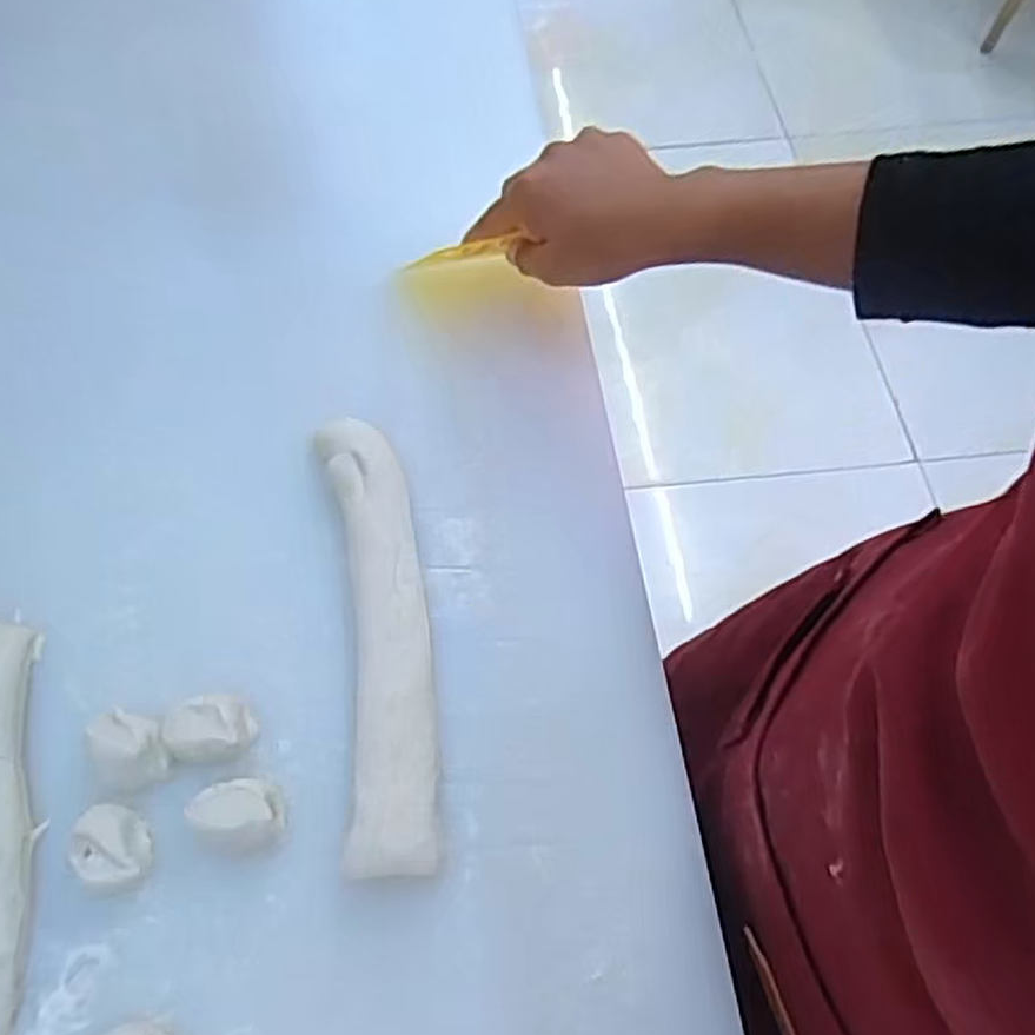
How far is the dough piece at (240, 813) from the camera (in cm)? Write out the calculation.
Edges: (185, 813), (284, 813)
Physical size ≈ 4.7 cm
Size in pixels = 284 - 185 = 99 px
Focal length ≈ 860 px
Distance from the camera = focal length * physical size / size in pixels = 860 * 4.7 / 99 = 40.8 cm
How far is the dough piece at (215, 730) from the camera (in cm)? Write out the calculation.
Edges: (160, 730), (258, 730)
Physical size ≈ 4.9 cm
Size in pixels = 258 - 160 = 98 px
Distance from the camera = focal length * physical size / size in pixels = 860 * 4.9 / 98 = 43.0 cm
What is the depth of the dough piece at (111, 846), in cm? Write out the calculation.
Edges: (111, 802), (111, 890)
Physical size ≈ 4.1 cm
Size in pixels = 890 - 802 = 88 px
Distance from the camera = focal length * physical size / size in pixels = 860 * 4.1 / 88 = 40.1 cm
